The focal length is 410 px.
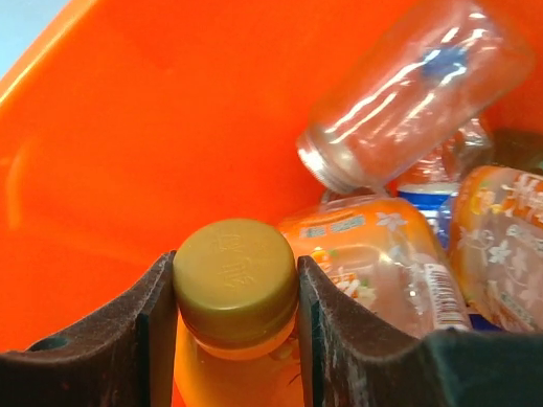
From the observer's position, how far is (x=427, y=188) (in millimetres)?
265

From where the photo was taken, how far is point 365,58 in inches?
10.06

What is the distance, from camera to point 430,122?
0.241 meters

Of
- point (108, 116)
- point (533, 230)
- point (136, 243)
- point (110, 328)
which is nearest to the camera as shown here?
point (110, 328)

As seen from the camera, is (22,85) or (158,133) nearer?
(22,85)

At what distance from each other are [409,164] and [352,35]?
8.5 cm

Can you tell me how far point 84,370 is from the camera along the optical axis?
57 mm

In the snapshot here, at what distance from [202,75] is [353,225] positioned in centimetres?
11.3

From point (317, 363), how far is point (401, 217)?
0.405 feet

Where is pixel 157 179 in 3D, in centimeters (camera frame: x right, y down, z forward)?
(-6.9, -1.4, 24.6)

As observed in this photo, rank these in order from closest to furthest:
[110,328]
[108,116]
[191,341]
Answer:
1. [110,328]
2. [191,341]
3. [108,116]

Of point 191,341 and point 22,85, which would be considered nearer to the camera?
point 191,341

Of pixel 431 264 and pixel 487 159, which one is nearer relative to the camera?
pixel 431 264

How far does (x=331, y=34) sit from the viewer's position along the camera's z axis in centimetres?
23.9

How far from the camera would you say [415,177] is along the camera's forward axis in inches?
10.64

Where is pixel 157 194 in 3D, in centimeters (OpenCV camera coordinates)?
(-7.0, -0.6, 25.0)

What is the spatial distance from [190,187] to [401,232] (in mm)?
135

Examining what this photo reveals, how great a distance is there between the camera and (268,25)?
0.716ft

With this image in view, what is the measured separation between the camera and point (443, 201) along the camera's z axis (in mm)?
256

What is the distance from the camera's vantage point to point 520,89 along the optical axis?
250mm

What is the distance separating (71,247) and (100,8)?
0.376 feet

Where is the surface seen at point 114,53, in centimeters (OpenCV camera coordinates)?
(-7.5, -7.1, 19.3)

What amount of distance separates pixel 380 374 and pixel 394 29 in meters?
0.244
